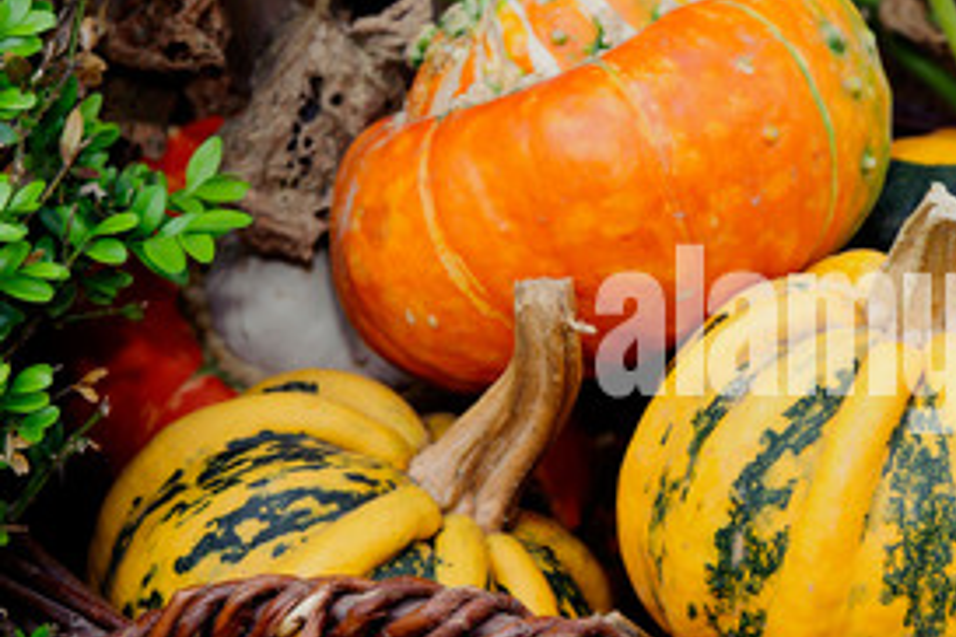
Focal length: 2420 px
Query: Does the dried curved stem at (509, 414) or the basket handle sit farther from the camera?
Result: The dried curved stem
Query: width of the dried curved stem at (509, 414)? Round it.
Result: 3 centimeters
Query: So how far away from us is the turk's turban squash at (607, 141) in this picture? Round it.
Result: 77 centimeters
